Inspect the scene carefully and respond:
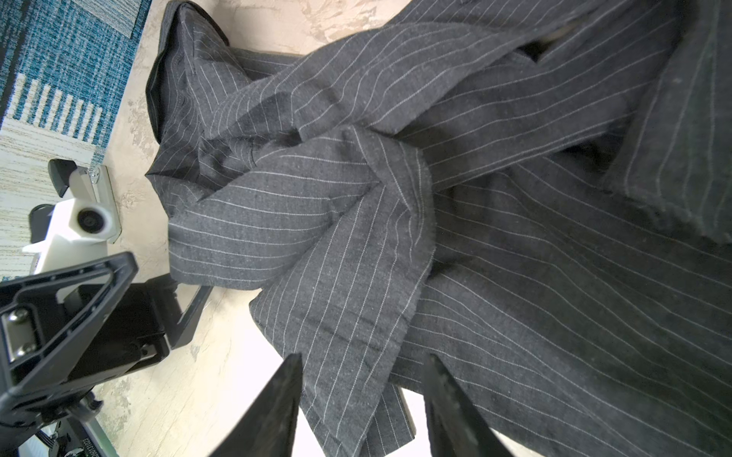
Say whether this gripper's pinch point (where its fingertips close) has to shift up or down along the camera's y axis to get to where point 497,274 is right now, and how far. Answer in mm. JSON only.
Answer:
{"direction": "up", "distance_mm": 22}

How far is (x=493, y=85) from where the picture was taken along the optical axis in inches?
6.34

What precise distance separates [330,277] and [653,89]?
196mm

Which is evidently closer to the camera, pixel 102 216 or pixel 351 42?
pixel 351 42

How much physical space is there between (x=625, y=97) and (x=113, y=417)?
2.005 feet

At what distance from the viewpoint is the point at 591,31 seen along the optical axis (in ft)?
0.44

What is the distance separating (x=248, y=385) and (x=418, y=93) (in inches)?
11.45

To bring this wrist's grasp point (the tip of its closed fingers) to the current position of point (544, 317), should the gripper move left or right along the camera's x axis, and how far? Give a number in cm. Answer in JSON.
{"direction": "right", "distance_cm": 10.1}

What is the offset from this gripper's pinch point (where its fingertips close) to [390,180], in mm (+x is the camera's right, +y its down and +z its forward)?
(17, -73, 46)

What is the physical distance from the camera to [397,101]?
0.15 meters

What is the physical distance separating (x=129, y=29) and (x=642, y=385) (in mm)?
830

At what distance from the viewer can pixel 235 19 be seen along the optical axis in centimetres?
34.9

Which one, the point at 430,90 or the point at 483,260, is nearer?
the point at 430,90

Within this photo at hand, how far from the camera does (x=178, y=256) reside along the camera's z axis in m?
0.20

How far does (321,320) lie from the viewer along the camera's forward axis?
18.0cm

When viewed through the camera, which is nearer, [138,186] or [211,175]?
[211,175]

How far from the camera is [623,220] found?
0.15 meters

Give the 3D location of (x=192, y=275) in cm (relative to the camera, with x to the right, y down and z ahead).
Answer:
(-13.4, 3.7, 20.3)

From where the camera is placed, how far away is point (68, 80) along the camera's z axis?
0.46 m

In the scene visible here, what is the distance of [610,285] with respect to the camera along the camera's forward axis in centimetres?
14.0

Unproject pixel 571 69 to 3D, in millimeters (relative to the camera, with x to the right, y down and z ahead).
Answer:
(119, -84, 146)

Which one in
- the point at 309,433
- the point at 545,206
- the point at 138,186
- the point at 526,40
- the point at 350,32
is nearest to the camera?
the point at 526,40

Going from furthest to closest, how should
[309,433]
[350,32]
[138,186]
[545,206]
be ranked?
[138,186], [350,32], [309,433], [545,206]

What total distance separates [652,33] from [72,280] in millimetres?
341

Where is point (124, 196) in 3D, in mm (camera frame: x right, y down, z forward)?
(-382, -44, 414)

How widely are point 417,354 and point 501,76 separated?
0.19 metres

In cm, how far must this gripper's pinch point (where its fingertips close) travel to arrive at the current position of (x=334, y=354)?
8.5
